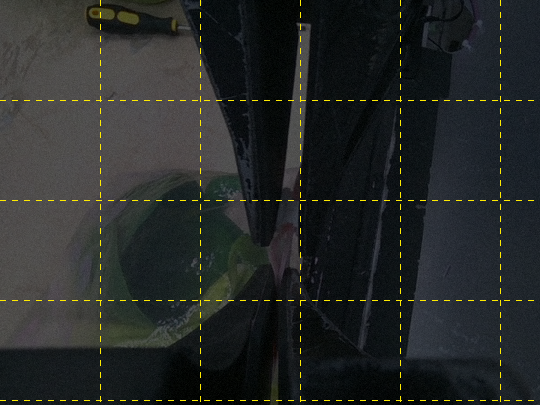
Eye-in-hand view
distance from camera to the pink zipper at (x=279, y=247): 140 mm
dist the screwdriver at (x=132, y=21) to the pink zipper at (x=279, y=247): 428 mm
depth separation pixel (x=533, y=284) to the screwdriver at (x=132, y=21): 61 mm
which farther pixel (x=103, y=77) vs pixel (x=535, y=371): Pixel (x=103, y=77)
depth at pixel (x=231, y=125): 102 mm
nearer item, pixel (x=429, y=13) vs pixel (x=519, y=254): Pixel (x=519, y=254)
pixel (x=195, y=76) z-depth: 472 mm
